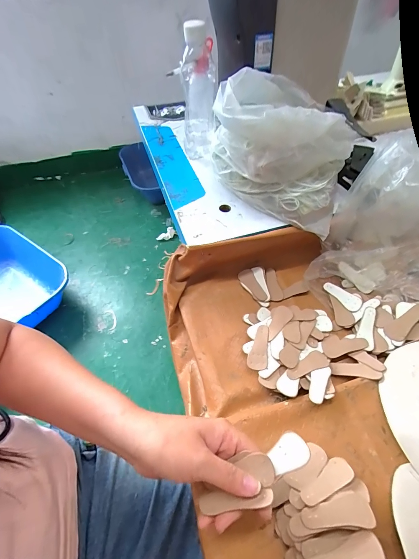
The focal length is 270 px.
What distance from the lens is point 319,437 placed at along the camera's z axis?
0.974ft

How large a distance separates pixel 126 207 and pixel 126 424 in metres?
1.570

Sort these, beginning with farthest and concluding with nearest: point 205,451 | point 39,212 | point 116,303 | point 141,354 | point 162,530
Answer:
point 39,212, point 116,303, point 141,354, point 162,530, point 205,451

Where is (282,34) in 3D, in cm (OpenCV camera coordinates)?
(11.8, -39.6, 44.3)

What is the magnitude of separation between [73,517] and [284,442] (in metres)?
0.234

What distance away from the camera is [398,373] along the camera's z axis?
0.327 metres

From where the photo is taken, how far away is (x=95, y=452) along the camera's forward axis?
368mm

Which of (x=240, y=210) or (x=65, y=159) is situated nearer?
(x=240, y=210)

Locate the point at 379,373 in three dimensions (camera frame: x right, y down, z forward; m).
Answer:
(0.205, 0.114, 0.332)

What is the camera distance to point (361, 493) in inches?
9.82

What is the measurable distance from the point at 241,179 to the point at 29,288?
1.307 m

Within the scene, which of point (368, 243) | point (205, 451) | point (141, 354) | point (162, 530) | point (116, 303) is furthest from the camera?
point (116, 303)

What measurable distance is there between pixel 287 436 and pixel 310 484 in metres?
0.071

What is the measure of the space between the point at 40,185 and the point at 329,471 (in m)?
2.029

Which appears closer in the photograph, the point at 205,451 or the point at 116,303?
the point at 205,451

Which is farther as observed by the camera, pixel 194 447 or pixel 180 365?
pixel 180 365

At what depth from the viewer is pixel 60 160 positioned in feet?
5.629

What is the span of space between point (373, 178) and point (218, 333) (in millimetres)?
276

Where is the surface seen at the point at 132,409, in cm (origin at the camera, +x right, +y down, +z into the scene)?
(-6.8, 11.5, 24.4)

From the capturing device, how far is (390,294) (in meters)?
0.398

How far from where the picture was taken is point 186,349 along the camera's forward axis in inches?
15.96

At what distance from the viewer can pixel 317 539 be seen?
0.232m

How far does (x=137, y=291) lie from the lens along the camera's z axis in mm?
1292
